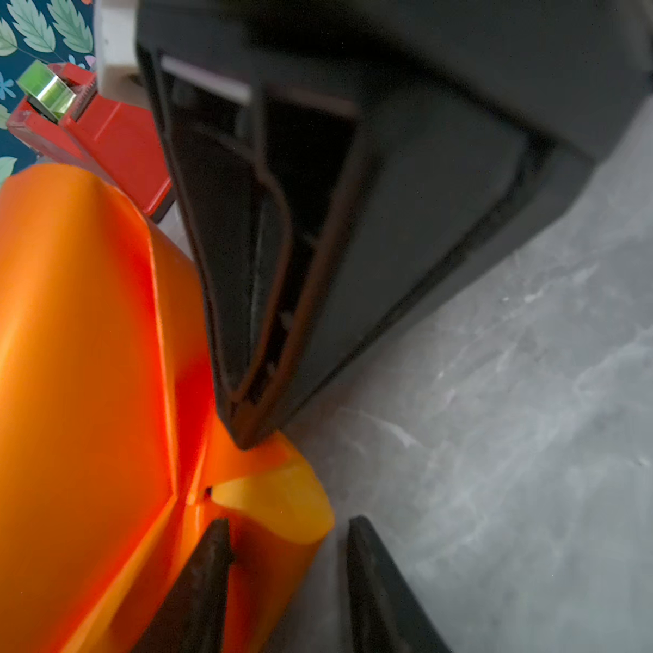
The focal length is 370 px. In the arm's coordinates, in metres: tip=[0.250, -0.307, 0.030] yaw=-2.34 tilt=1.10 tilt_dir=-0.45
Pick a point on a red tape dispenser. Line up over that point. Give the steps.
Red tape dispenser: pixel (105, 134)
Where the gripper would land: (294, 534)
Gap right in the image: about -0.096 m
Gap up in the image: about 0.185 m
Image right, in the arm's axes = (cos(yaw), sin(yaw)) = (cos(-2.34), sin(-2.34)) = (-0.696, -0.718)
Image up, in the arm's axes = (-sin(yaw), cos(yaw)) = (0.718, -0.696)
Move = gap right * image right + gap up * image up = -0.096 * (-0.696, -0.718) + 0.185 * (0.718, -0.696) = (0.200, -0.060) m
New position = tip + move = (0.250, -0.307) + (0.200, -0.060) = (0.450, -0.367) m
Distance to move = sqrt(0.200^2 + (-0.060)^2) = 0.209 m
Lined up already (within 0.02 m)? 0.209 >= 0.02, so no
